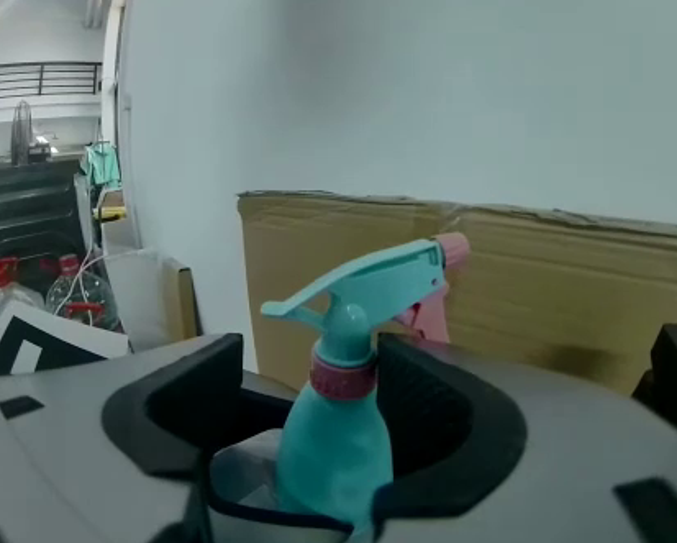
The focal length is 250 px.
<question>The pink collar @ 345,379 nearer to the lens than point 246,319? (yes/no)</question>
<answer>Yes</answer>
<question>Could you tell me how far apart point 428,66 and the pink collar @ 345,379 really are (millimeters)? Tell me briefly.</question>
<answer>The direct distance between point 428,66 and the pink collar @ 345,379 works out to 225 millimeters.</answer>
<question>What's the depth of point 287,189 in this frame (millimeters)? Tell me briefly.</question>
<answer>The camera is separated from point 287,189 by 296 millimeters.</answer>
